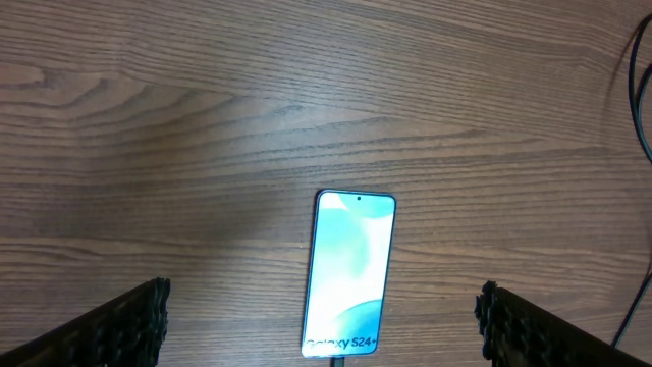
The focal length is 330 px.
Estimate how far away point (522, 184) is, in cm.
35.1
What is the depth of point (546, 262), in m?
0.375
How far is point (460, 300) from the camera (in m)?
0.351
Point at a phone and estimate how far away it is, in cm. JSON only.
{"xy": [354, 214], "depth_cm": 29.7}
